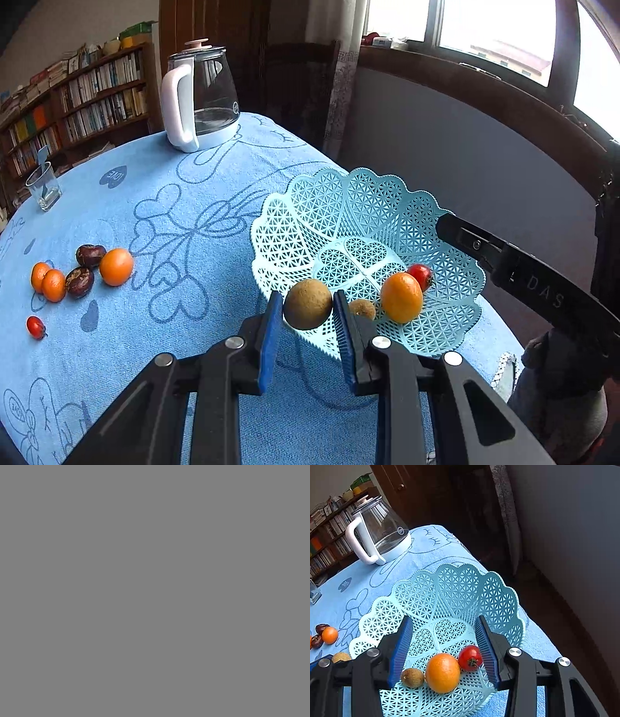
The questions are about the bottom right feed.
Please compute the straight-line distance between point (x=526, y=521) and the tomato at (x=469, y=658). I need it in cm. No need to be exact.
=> Around 99 cm.
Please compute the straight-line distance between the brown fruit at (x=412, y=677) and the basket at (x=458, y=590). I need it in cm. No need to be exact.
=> Around 14 cm.
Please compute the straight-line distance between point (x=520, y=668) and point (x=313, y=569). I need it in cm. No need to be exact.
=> Around 267 cm.
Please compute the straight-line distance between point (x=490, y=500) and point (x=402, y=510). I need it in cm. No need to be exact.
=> Around 115 cm.
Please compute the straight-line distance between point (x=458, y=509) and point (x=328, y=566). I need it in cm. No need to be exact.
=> Around 184 cm.
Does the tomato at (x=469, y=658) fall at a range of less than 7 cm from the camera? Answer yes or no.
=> no
